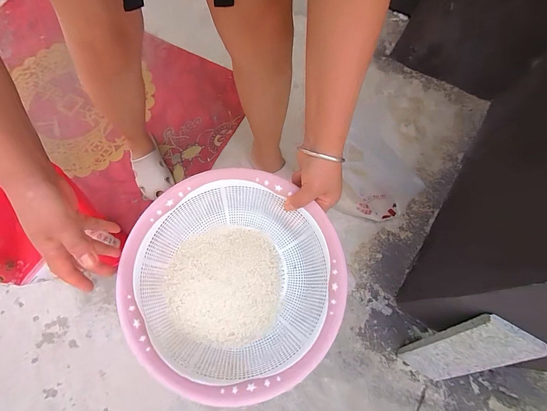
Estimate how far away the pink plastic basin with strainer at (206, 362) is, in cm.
38.5
